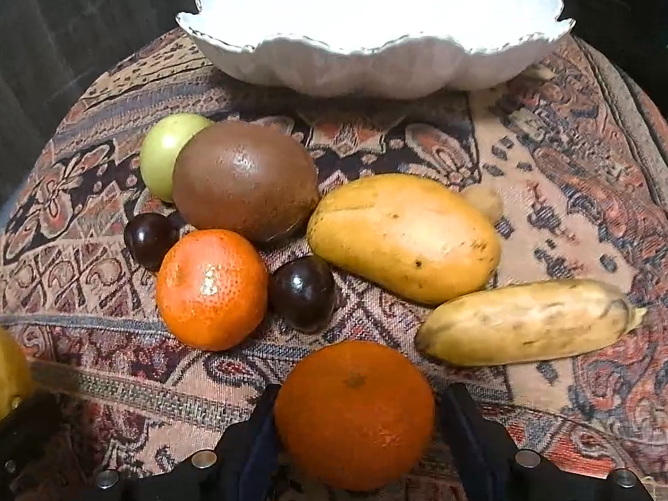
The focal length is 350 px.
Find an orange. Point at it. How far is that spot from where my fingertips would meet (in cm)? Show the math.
Where the fingertips would meet: pixel (367, 395), depth ≈ 12.9 cm
Orange: pixel (354, 409), depth ≈ 8.7 cm
Ahead = object depth − fingertip depth = 8.7 − 12.9 = -4.2 cm
Right of the fingertips ≈ -0.4 cm
Down from the fingertips ≈ -0.8 cm
Distance = √(ahead² + right² + down²) = √((-4.2)² + (-0.4)² + (-0.8)²) = 4.3 cm
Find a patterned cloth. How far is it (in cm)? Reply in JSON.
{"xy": [531, 135], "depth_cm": 18.1}
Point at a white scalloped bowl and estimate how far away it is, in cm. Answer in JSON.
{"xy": [402, 25], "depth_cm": 23.3}
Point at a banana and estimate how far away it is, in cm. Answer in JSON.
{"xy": [550, 319], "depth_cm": 10.9}
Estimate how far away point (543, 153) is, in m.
0.17
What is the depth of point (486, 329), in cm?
11.0
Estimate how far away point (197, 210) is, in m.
0.12
